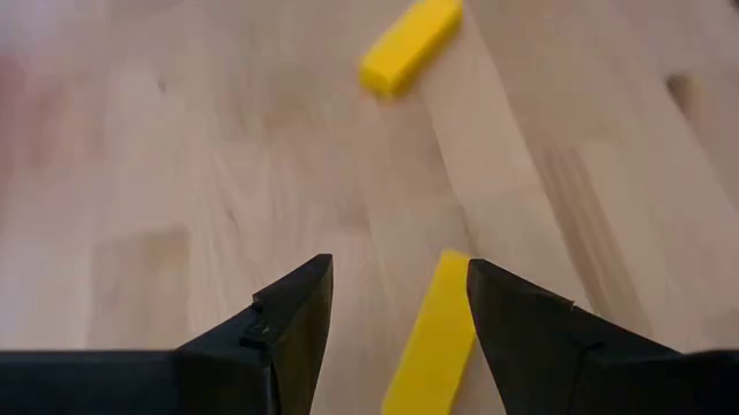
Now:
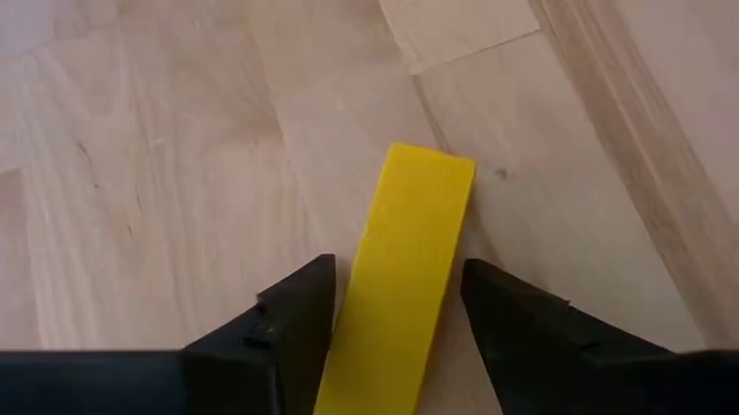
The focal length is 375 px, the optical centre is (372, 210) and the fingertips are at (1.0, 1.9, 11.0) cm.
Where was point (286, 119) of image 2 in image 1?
[374, 219]
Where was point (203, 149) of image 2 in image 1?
[316, 230]
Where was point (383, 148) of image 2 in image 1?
[435, 248]
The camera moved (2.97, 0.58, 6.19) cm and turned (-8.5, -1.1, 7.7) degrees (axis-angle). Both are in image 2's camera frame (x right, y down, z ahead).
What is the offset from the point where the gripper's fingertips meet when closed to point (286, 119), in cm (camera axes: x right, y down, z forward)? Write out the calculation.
Match in image 1: (374, 219)
Lens distortion: small
Corrected for the turn = (374, 219) rotated by (8.5, 1.1, -7.7) degrees = (379, 162)
Parallax in x = 379 - 286 = 93 px
Pixels from centre = 379 - 372 = 7 px
Depth = (focal length * move right - pixels from centre * move ahead) / parallax = (375 * 2.97 - 7 * 6.19) / 93 = (1113.75 - 43.33) / 93 = 1070.42 / 93 = 11.5 cm
Right of the camera = (x - centre x) * depth / focal length = (286 - 372) * 11.5 / 375 = -2.6 cm
Down from the camera = (y - centre y) * depth / focal length = (119 - 210) * 11.5 / 375 = -2.8 cm
Offset = (right, down, depth) - fingertips = (-2.6, -2.8, 11.5) - (1.0, 1.9, 11.0) = (-3.6, -4.7, 0.5) cm
Between the fingers? no
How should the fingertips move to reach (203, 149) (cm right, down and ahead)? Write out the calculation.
Match in image 1: (316, 230)
Lens distortion: small
Corrected for the turn = (316, 230) rotated by (8.5, 1.1, -7.7) degrees = (323, 181)
Parallax in x = 323 - 203 = 120 px
Pixels from centre = 323 - 372 = -49 px
Depth = (focal length * move right - pixels from centre * move ahead) / parallax = (375 * 2.97 - (-49) * 6.19) / 120 = (1113.75 - (-303.31)) / 120 = 1417.06 / 120 = 11.8 cm
Right of the camera = (x - centre x) * depth / focal length = (203 - 372) * 11.8 / 375 = -5.3 cm
Down from the camera = (y - centre y) * depth / focal length = (149 - 210) * 11.8 / 375 = -1.9 cm
Offset = (right, down, depth) - fingertips = (-5.3, -1.9, 11.8) - (1.0, 1.9, 11.0) = (-6.3, -3.8, 0.8) cm
Between the fingers? no
